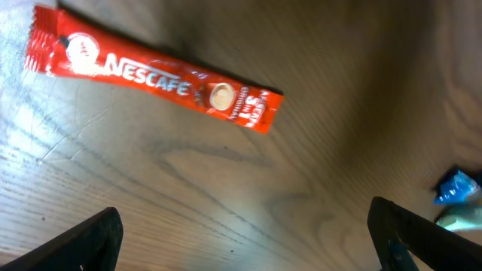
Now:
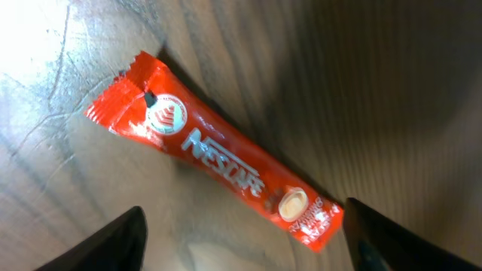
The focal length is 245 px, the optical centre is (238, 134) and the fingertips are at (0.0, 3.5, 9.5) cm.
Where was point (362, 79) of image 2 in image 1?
out of view
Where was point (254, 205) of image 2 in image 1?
[185, 103]
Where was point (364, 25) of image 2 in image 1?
out of view
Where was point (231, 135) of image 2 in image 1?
[141, 52]
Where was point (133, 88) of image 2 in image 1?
[47, 36]
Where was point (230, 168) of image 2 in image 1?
[149, 77]
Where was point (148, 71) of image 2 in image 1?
[52, 19]
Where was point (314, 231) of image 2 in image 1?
[251, 114]
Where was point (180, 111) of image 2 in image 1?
[91, 43]
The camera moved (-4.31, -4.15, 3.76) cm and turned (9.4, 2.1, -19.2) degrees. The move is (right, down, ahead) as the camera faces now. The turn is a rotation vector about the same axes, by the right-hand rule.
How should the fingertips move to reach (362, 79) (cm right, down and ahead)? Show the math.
Same point in image 1: out of view, so can't triangulate
Estimated depth ≈ 11.7 cm
Right of the camera = (x − centre x) × depth / focal length = (362 − 238) × 11.7 / 245 = 5.9 cm
Down from the camera = (y − centre y) × depth / focal length = (79 − 134) × 11.7 / 245 = -2.6 cm
Offset = (right, down, depth) − fingertips = (5.9, -2.6, 11.7) − (0.0, 3.5, 9.5) = (5.9, -6.1, 2.2) cm
Between the fingers? no
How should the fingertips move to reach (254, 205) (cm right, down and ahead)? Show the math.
Same point in image 1: (185, 103)
Lens distortion: small
Corrected for the turn = (185, 103) rotated by (-9.4, -2.1, 19.2) degrees = (183, 125)
Disparity in y = 125 − 205 = -80 px
Pixels from centre = 125 − 134 = -9 px
Depth = (focal length × move down − pixels from centre × move ahead) / disparity = (245 × (-4.15) − (-9) × 3.76) / (-80) = (-1016.75 − (-33.84)) / (-80) = -982.91 / (-80) = 12.3 cm
Right of the camera = (x − centre x) × depth / focal length = (254 − 238) × 12.3 / 245 = 0.8 cm
Down from the camera = (y − centre y) × depth / focal length = (205 − 134) × 12.3 / 245 = 3.6 cm
Offset = (right, down, depth) − fingertips = (0.8, 3.6, 12.3) − (0.0, 3.5, 9.5) = (0.8, 0.1, 2.8) cm
Between the fingers? no
